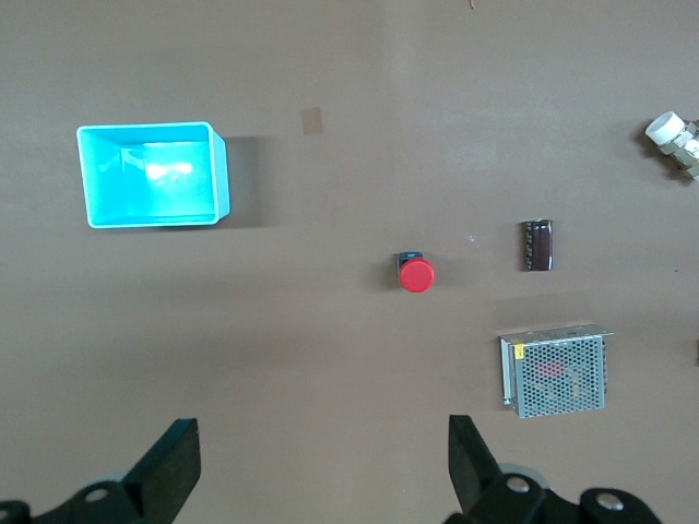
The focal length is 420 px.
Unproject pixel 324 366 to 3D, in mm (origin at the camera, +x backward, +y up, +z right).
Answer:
(-559, -131, -37)

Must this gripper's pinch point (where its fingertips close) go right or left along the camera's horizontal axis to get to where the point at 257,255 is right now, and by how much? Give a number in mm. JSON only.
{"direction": "left", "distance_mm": 111}

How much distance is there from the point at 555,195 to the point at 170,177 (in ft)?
1.567

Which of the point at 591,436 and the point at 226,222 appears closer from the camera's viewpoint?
the point at 226,222

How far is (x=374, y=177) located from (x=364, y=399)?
0.291 meters

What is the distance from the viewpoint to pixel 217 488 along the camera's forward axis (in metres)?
0.586

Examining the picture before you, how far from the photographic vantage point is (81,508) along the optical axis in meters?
0.099

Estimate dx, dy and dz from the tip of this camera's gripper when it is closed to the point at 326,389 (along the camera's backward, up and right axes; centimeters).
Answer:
(-40.0, -10.1, -2.6)

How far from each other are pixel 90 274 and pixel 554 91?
622 millimetres

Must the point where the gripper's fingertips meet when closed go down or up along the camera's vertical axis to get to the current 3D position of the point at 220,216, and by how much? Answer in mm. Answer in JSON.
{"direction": "up", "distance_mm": 119}

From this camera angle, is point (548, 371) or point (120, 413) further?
point (120, 413)

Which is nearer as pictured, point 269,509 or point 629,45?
point 629,45

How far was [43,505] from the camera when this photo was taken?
588 mm

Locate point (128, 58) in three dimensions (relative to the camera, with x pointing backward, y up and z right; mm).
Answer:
(-500, 249, -268)

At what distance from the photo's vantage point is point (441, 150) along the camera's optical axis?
51.7cm

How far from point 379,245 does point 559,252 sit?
0.755 ft

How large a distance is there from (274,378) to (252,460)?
12.4 cm

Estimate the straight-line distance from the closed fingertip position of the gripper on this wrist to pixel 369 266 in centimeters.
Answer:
38.1

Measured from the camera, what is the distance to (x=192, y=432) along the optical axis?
145mm

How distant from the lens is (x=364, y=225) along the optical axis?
20.91 inches

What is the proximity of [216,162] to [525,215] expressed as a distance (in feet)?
1.235

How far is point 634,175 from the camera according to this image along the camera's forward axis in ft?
1.712

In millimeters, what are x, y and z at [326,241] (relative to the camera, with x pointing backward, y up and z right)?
(-534, 31, -34)

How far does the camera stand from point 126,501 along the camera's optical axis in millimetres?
101

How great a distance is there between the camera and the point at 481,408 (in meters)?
0.569
